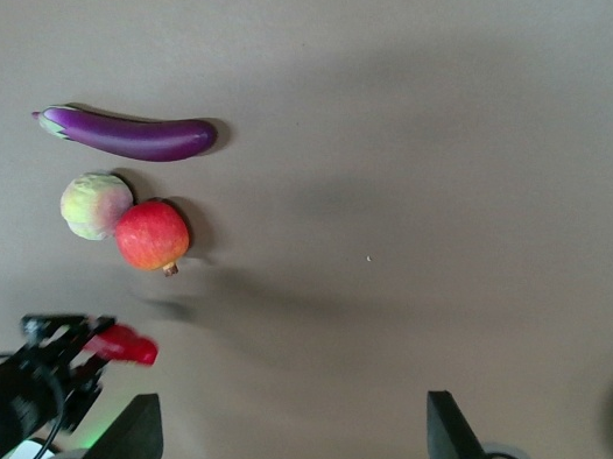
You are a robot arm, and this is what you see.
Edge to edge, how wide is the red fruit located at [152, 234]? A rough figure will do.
Approximately 0.08 metres.
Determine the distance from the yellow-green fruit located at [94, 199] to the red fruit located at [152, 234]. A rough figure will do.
Approximately 0.08 metres.
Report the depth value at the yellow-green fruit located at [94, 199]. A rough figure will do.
Approximately 0.49 metres.
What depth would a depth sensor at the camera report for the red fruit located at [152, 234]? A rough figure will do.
Approximately 0.49 metres.
